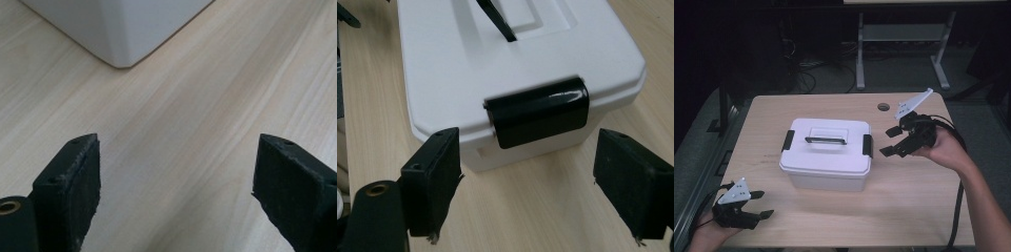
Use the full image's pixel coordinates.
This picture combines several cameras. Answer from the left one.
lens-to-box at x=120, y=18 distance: 151 mm
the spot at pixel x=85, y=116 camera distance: 179 mm
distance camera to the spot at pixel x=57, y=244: 67 mm
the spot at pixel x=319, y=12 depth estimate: 232 mm
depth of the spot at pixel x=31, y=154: 166 mm
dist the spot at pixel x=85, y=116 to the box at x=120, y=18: 67 mm
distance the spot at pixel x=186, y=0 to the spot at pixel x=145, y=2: 45 mm
